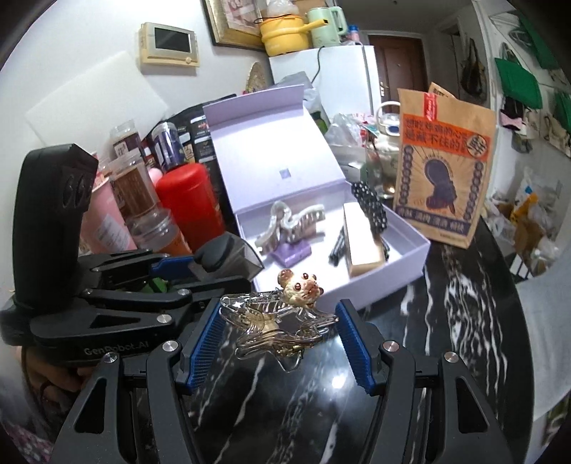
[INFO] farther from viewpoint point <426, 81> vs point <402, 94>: Point <426, 81>.
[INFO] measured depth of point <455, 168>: 23 cm.
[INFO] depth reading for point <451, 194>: 25 cm.
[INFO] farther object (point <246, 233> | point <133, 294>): Point <246, 233>.
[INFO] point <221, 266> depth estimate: 14 cm.
